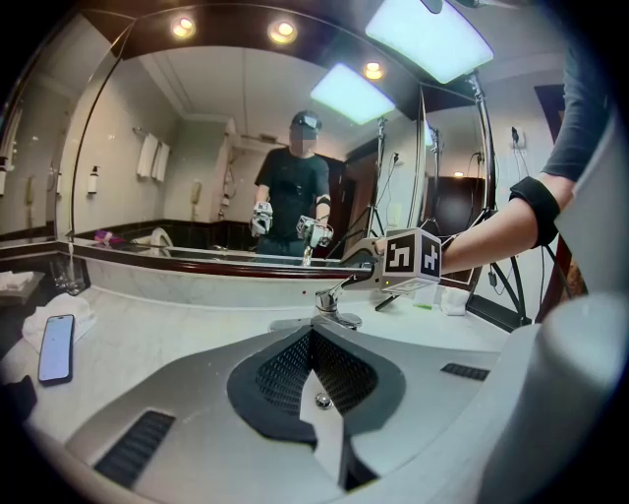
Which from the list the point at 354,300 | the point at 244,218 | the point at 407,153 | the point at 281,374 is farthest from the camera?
the point at 244,218

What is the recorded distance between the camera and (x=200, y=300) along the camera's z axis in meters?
0.34

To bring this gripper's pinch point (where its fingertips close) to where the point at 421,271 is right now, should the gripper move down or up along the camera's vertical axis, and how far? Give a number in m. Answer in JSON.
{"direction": "up", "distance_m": 0.028}

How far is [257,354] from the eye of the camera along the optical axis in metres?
0.07

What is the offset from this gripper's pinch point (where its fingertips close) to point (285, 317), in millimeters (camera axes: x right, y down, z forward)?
(-78, 134, 278)

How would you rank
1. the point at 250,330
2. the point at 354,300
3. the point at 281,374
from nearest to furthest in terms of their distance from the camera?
1. the point at 281,374
2. the point at 250,330
3. the point at 354,300

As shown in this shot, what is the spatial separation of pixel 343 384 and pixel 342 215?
2279mm

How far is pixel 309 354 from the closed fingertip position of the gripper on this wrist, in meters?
0.03

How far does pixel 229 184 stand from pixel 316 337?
7.698 ft

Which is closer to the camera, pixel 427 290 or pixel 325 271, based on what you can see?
pixel 325 271

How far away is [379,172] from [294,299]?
831 mm

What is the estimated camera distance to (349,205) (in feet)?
7.26

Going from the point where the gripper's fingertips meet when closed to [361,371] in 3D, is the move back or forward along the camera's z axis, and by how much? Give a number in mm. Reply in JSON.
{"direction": "back", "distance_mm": 52}

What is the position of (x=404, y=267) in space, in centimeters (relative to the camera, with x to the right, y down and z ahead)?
(12.1, 2.2, 17.3)

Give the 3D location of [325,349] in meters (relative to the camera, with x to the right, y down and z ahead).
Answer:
(0.010, 0.065, 0.085)

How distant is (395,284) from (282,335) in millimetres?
165

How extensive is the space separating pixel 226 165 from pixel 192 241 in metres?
1.11

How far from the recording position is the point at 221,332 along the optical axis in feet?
0.93

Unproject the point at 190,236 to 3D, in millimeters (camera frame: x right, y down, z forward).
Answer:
(-1366, -151, 1407)

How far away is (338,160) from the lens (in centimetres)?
197.8

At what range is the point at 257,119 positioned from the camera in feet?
4.54

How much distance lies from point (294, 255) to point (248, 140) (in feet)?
5.89

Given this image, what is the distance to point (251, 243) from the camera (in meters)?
2.22

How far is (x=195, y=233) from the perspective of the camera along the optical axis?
1431mm

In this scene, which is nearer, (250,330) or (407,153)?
(250,330)

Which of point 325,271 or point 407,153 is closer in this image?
point 325,271

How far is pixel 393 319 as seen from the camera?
0.44 m
